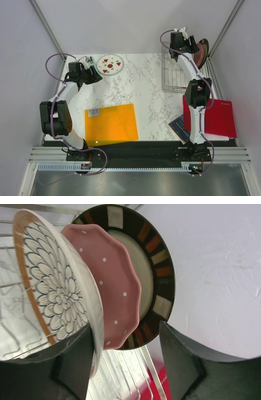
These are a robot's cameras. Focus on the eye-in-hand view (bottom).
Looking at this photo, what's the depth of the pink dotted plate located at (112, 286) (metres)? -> The pink dotted plate located at (112, 286) sits about 0.227 m away.
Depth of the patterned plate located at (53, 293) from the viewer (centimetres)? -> It's 21.3 cm away.
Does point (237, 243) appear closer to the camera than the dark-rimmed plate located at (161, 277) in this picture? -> No
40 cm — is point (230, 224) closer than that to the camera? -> Yes
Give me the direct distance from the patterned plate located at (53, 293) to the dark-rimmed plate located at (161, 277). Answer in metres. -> Roughly 0.146 m.
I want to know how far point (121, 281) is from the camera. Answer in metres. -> 0.217 m from the camera.
